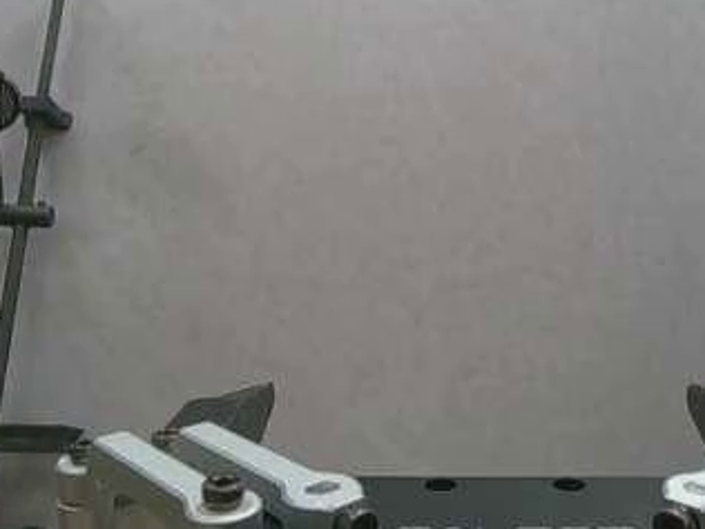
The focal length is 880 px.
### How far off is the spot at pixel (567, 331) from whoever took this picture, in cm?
Roughly 154.9 centimetres.

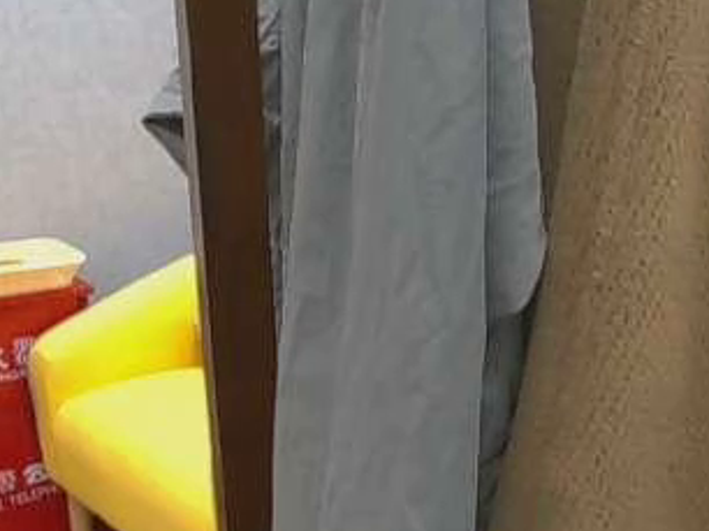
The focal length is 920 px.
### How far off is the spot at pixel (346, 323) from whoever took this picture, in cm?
Roughly 30.7 centimetres.

